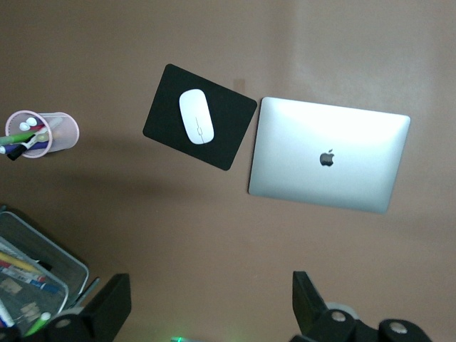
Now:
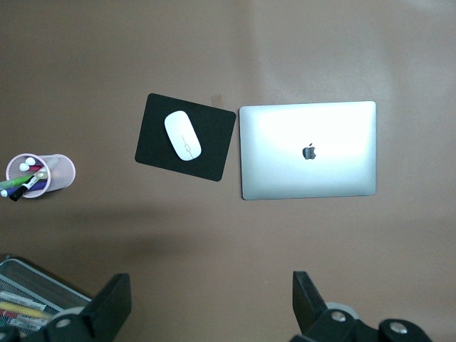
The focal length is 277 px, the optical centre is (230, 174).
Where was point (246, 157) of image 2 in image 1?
[259, 152]
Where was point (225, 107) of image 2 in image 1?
[247, 93]
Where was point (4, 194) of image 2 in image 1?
[2, 151]
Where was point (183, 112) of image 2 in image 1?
[201, 91]
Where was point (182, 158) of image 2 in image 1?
[192, 140]
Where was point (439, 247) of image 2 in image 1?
[435, 275]
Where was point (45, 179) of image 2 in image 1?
[46, 141]
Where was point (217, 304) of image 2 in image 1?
[204, 288]
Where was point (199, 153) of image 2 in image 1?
[211, 139]
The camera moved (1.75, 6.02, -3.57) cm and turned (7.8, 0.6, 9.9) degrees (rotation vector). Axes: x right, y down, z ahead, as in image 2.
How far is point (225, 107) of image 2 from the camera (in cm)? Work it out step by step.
Match in image 1: (247, 93)
Lens distortion: small
With the camera's turn undone = (247, 93) rotated by (-7.8, -0.6, -9.9) degrees = (233, 131)
Parallax in y = 131 - 107 = 24 px
Pixels from centre = 131 - 174 = -43 px
Depth = (focal length * move down - pixels from centre * move ahead) / parallax = (277 * 6.02 - (-43) * (-3.57)) / 24 = (1667.54 - 153.51) / 24 = 1514.03 / 24 = 63.1 cm
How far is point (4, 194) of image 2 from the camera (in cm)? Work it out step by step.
Match in image 1: (2, 151)
Lens distortion: small
With the camera's turn undone = (2, 151) rotated by (-7.8, -0.6, -9.9) degrees = (-2, 229)
Parallax in y = 229 - 194 = 35 px
Pixels from centre = 229 - 174 = 55 px
Depth = (focal length * move down - pixels from centre * move ahead) / parallax = (277 * 6.02 - 55 * (-3.57)) / 35 = (1667.54 - (-196.35)) / 35 = 1863.89 / 35 = 53.3 cm
